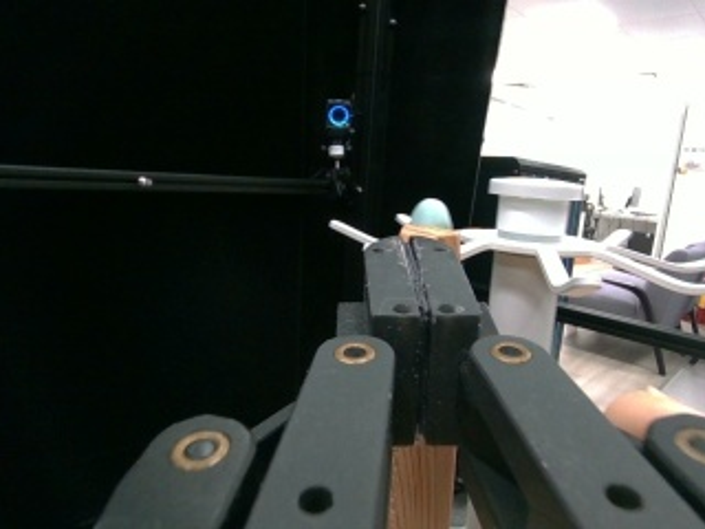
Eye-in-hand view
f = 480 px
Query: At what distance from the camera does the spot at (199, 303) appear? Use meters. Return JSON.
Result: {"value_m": 1.23}
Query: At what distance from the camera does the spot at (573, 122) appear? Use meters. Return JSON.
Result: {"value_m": 4.87}
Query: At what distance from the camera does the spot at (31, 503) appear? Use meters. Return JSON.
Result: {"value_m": 1.07}
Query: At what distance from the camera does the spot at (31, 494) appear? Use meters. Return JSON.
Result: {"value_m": 1.06}
